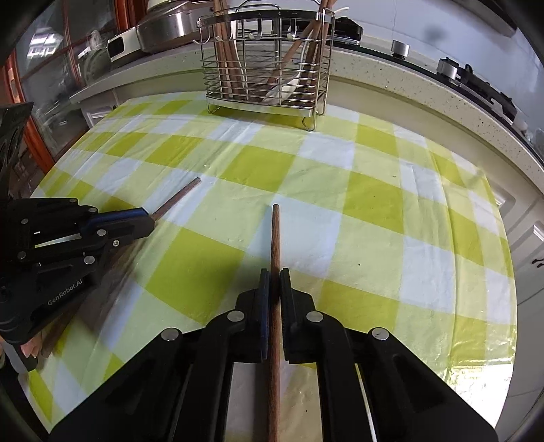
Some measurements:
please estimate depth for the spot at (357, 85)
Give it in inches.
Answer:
around 9.2 inches
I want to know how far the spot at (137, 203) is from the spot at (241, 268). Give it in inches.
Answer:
around 4.9 inches
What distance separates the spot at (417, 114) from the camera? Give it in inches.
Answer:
around 8.8 inches
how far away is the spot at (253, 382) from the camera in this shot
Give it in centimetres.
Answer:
around 9.5 centimetres
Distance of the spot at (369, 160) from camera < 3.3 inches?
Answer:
no
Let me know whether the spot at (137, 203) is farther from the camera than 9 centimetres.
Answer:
yes
